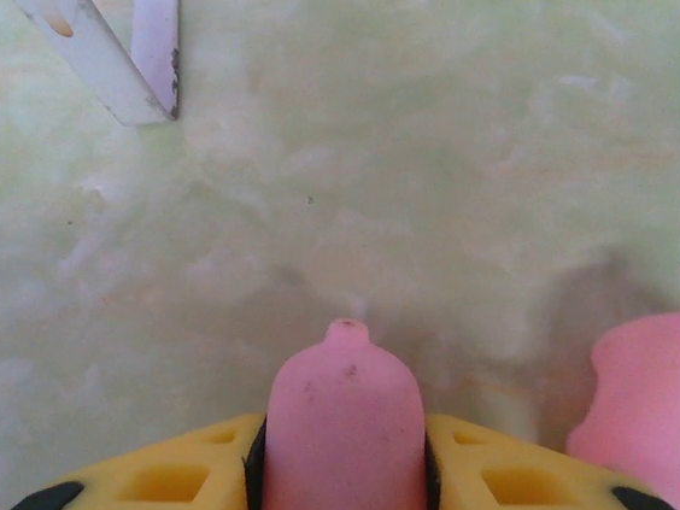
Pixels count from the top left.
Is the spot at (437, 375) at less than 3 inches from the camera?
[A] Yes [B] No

B

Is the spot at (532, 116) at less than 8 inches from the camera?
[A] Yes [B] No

A

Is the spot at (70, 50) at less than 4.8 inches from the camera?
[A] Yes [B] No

A

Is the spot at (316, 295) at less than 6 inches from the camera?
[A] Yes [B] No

A

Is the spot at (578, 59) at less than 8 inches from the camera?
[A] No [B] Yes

B

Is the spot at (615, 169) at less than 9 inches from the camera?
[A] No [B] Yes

B

